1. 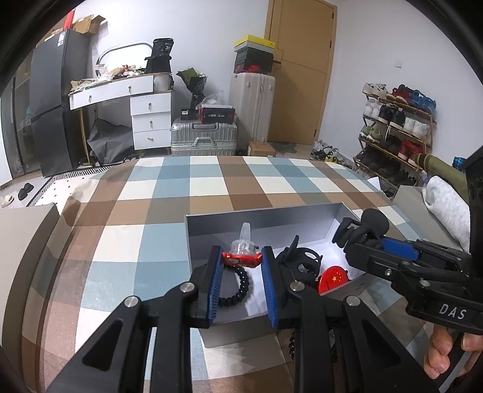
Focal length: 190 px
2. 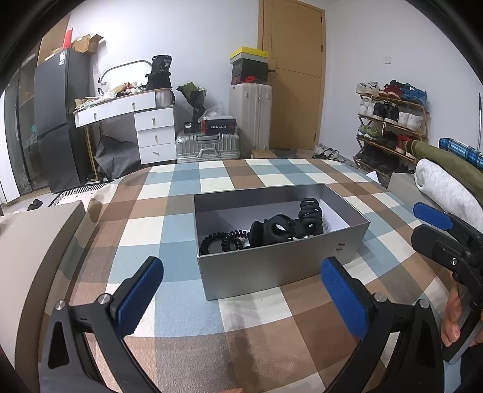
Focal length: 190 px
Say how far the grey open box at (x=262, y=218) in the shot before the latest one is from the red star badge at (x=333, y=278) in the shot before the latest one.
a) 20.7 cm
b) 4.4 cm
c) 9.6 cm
c
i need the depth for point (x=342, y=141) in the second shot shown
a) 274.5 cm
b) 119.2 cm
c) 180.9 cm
c
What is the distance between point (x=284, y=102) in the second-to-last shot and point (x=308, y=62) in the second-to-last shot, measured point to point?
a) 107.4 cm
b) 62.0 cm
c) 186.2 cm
b
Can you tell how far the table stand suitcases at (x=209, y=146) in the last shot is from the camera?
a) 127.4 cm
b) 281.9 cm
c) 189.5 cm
a
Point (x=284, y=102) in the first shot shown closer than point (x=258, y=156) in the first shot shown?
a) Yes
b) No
b
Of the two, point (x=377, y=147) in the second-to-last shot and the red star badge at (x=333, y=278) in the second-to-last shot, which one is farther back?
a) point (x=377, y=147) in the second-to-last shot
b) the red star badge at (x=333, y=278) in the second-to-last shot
a
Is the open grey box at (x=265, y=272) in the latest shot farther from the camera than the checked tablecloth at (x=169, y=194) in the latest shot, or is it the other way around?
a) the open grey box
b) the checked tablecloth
b
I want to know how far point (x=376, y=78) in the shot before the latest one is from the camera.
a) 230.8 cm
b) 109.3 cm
b
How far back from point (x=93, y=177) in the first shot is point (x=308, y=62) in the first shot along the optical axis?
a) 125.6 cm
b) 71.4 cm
a
